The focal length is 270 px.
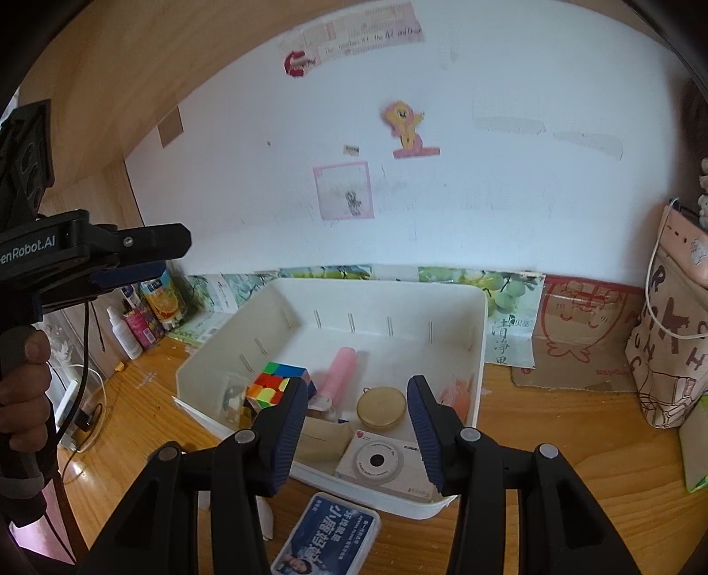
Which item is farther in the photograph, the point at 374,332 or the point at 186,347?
the point at 186,347

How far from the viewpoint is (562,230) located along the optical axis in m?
0.227

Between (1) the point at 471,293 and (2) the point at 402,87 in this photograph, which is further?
(1) the point at 471,293

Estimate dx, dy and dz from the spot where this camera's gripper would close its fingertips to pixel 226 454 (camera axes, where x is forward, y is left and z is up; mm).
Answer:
(-64, 39, -4)

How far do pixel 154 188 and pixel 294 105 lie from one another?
15.61 inches

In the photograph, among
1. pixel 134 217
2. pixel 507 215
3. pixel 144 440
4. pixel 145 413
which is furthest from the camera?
pixel 134 217

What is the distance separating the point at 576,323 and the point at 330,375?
32.5cm

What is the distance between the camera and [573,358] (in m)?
0.270

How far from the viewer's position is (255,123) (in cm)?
28.0

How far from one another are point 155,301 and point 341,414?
0.499 metres

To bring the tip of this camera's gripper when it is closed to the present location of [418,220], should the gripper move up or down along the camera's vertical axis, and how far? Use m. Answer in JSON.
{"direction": "up", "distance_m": 0.141}

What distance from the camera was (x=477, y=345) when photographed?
259mm

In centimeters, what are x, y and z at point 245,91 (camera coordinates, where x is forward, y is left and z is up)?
(25.2, 15.2, 29.7)

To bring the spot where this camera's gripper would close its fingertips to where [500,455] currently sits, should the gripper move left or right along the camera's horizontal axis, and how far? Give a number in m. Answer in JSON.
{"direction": "right", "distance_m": 0.039}

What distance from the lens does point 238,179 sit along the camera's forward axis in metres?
0.344

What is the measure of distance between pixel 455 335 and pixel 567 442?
0.197m

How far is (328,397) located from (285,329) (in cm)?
18.4

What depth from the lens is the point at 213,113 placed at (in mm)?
284

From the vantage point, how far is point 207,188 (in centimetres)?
37.2

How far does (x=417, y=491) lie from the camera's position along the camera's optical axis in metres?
0.186

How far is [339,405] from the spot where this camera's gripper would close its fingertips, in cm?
18.4

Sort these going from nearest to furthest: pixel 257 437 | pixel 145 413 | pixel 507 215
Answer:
1. pixel 257 437
2. pixel 507 215
3. pixel 145 413

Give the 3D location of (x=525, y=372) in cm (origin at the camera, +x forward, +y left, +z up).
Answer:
(27.7, -19.8, -7.1)

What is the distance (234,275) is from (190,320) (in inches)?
8.48

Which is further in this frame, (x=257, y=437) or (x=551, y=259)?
(x=551, y=259)

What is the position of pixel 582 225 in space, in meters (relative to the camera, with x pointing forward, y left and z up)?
(0.212, -0.244, 0.095)

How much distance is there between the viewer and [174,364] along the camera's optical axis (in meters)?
0.434
